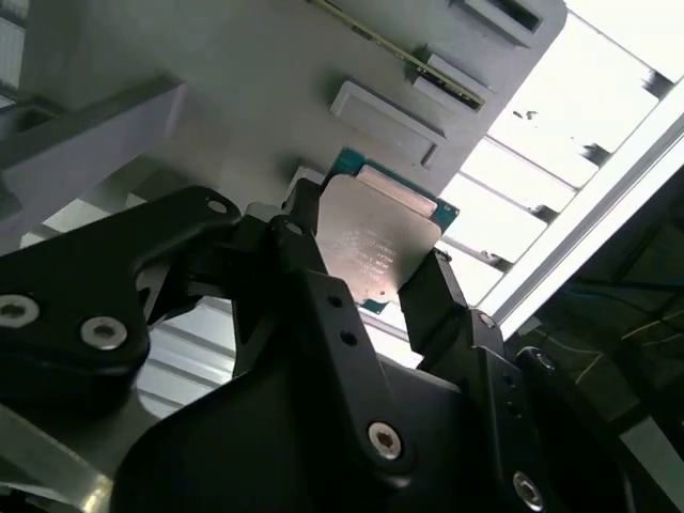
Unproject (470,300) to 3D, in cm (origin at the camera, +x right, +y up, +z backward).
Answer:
(8.5, -3.0, -27.6)

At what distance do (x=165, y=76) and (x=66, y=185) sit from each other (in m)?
0.094

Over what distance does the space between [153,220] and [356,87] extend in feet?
0.440

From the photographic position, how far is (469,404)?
0.087 meters

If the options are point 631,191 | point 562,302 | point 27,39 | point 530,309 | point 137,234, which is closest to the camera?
point 137,234

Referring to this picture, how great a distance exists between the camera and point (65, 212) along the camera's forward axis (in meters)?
0.255

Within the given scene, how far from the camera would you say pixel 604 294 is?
120.5 centimetres

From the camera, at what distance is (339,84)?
20.4 cm

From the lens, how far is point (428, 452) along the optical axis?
0.234ft

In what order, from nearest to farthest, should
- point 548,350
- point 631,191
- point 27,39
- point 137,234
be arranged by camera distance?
1. point 137,234
2. point 27,39
3. point 631,191
4. point 548,350

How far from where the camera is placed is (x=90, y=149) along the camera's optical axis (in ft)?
0.476

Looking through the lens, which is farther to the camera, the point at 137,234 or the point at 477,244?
the point at 477,244

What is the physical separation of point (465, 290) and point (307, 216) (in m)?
0.179

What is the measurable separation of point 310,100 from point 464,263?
0.133 meters

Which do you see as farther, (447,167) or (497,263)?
(497,263)

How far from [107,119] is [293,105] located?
0.291 ft

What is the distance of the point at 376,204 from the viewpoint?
136 mm

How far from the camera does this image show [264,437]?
6.3cm

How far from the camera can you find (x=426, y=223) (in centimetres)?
14.0

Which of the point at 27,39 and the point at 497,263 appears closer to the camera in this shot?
the point at 27,39

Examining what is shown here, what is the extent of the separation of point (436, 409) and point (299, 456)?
0.031m

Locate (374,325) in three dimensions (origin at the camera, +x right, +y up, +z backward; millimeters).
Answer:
(24, -49, -292)

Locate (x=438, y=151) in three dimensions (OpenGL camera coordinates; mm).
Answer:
(48, 50, -207)
